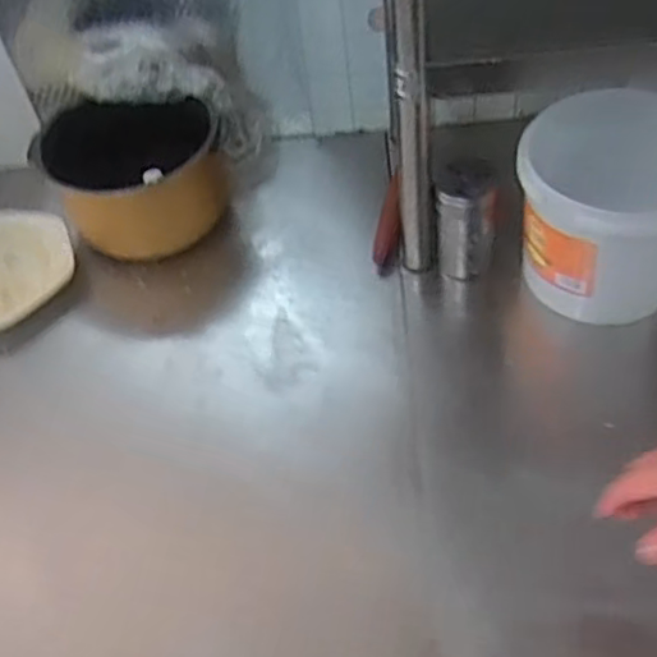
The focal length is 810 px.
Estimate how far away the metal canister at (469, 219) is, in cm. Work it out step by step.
Endpoints: (465, 158), (465, 281)
Physical size ≈ 14.0 cm
Size in the image = 281 - 158 = 123 px
Depth = focal length · physical size / size in the image = 810 · 14.0 / 123 = 92.2 cm
